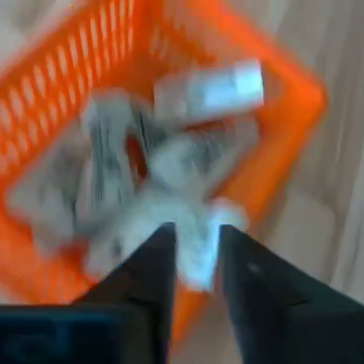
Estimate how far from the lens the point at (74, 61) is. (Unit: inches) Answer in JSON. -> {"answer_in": 6.1}
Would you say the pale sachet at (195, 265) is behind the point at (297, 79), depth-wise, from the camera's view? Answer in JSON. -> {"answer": false}
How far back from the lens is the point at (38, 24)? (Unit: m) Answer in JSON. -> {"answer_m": 0.191}
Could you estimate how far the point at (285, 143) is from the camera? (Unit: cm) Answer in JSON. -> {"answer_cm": 15.2}
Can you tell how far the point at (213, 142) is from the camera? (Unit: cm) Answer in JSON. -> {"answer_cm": 18.3}
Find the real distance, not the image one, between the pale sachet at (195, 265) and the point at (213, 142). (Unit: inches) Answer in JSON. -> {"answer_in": 3.1}
